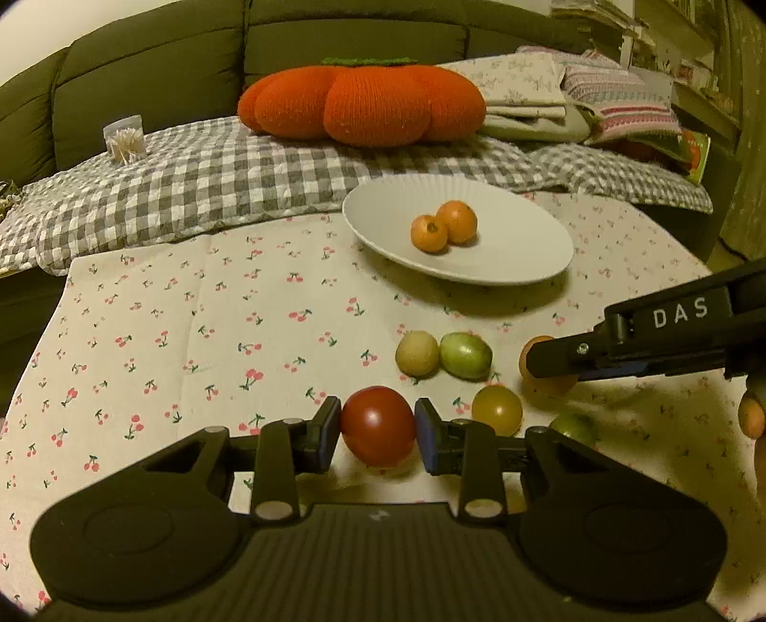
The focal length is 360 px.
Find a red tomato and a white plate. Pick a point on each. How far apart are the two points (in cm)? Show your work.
Red tomato: pixel (376, 417), depth ≈ 13.7 cm
White plate: pixel (522, 245), depth ≈ 31.9 cm
Difference in the image plane ≈ 17.9 cm
Depth difference = 31.9 - 13.7 = 18.2 cm
Straight-line distance = √(difference in the image plane² + depth difference²) = √(17.9² + 18.2²) = 25.5 cm
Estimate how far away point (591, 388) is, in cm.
20.8
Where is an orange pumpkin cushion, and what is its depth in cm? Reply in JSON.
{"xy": [360, 106], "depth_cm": 34.4}
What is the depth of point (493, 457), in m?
0.08
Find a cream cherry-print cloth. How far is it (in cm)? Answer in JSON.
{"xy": [235, 329], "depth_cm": 24.8}
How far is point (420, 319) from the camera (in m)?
0.26
